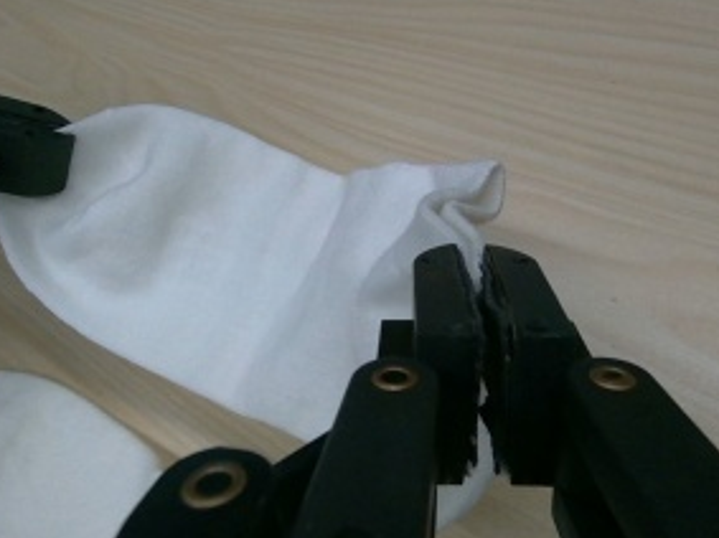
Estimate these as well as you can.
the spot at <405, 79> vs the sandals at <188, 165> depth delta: no sandals in this image
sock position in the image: <227, 257>
